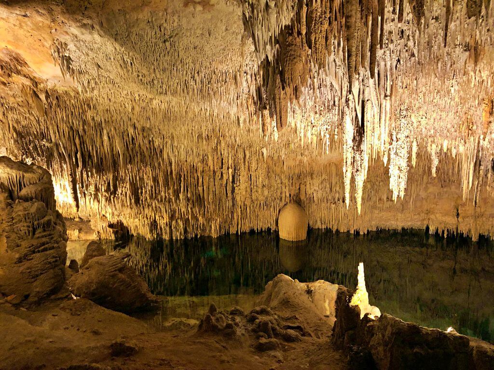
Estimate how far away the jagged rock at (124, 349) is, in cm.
288.1
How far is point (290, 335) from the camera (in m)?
3.547
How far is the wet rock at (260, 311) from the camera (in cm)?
419.1
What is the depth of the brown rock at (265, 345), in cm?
321.3
